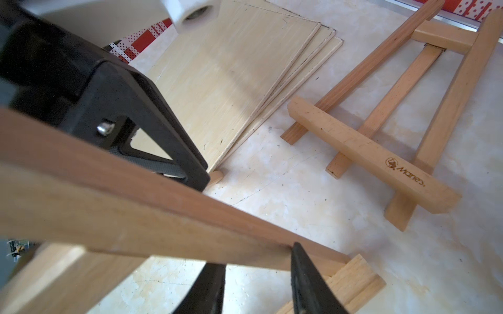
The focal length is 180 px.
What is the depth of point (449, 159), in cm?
20.8
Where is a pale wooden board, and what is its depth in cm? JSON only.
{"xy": [334, 44], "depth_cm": 30.3}
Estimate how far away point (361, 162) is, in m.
0.207
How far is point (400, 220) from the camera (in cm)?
18.8
